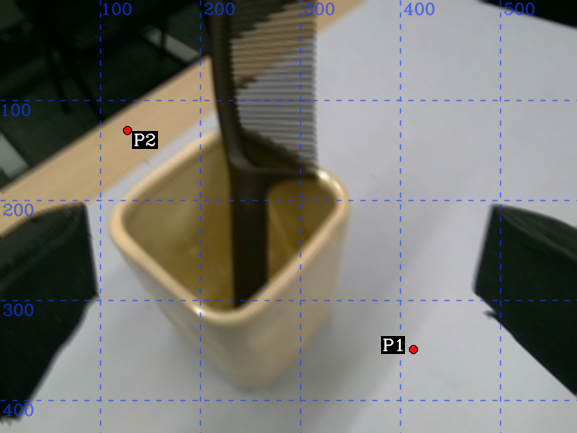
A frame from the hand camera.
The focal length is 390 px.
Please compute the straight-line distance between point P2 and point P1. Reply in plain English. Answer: Just about 0.324 m.
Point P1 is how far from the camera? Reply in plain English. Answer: 0.234 m.
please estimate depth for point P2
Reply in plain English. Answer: Somewhere near 0.384 m.
